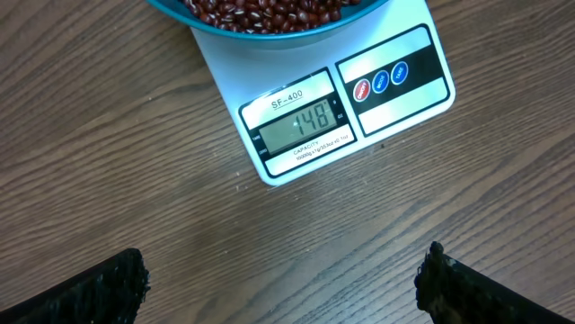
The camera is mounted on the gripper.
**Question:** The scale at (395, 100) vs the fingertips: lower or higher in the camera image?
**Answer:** The scale at (395, 100) is higher in the camera image.

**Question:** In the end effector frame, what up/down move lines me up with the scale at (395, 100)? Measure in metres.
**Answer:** Approximately 0.021 meters up.

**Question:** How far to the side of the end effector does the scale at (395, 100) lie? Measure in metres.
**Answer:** For the scale at (395, 100): 0.076 meters to the right.

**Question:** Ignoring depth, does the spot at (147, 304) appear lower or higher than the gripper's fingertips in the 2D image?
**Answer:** In the 2D image, the spot at (147, 304) appears lower than the gripper's fingertips.

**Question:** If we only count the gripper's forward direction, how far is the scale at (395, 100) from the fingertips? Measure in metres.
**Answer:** Something like 0.134 meters.

